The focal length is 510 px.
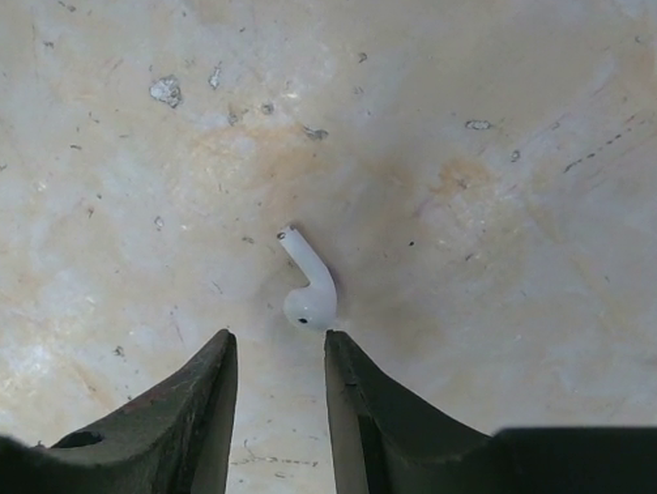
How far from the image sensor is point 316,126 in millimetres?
142

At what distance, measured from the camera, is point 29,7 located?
5.42 inches

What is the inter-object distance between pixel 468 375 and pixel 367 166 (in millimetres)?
74

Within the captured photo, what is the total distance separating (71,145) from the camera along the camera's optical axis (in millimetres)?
150

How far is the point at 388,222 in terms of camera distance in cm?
14.9

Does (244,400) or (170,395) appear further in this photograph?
(244,400)

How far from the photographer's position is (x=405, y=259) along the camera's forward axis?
0.152 m

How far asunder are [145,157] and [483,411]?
0.436 feet

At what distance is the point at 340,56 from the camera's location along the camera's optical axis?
0.135 metres

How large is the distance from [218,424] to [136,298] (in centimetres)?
7.7

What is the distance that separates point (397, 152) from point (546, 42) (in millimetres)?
44

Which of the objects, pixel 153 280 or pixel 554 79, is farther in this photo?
pixel 153 280

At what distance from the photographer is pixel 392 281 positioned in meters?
0.155

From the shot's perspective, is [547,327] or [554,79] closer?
[554,79]

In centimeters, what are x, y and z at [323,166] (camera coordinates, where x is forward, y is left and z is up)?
(14.5, 0.2, 2.2)

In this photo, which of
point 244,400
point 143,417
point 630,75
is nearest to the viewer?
point 143,417

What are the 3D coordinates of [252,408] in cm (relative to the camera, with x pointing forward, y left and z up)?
(17.6, 2.7, -5.7)

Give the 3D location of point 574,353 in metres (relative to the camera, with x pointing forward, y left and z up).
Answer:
(0.157, -0.074, -0.032)

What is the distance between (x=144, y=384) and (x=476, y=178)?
0.428ft

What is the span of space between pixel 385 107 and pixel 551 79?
41 mm

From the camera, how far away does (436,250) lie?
15.1 cm

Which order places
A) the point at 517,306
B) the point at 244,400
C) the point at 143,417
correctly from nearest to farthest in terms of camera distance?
the point at 143,417 < the point at 517,306 < the point at 244,400

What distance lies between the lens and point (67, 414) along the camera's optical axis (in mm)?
186
